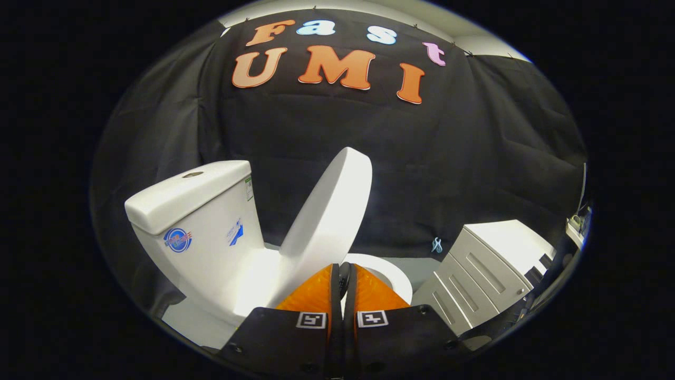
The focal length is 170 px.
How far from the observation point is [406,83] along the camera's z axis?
31.87 inches

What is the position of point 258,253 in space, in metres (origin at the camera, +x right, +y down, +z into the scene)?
(-0.303, 0.244, 0.522)

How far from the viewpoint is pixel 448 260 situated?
0.561m

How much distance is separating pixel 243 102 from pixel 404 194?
1.328 m

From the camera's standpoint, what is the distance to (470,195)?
1.149m

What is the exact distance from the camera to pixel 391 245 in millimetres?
1349

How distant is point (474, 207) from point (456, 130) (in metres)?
0.791

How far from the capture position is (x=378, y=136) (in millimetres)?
973

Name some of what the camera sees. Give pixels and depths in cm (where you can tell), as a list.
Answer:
- white cabinet (483, 274)
- grey floor (419, 264): 124.2 cm
- tank (195, 221)

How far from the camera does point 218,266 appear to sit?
10.92 inches

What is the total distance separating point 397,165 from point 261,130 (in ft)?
3.011

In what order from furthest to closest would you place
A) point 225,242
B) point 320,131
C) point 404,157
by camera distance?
point 404,157
point 320,131
point 225,242

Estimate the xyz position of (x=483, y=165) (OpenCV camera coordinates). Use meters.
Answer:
(1.173, -0.266, 1.020)

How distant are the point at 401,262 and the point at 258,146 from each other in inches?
57.80

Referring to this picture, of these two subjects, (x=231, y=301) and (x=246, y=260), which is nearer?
(x=231, y=301)

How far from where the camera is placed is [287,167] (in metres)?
1.034

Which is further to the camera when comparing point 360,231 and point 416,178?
point 360,231

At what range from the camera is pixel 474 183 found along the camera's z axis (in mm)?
1096
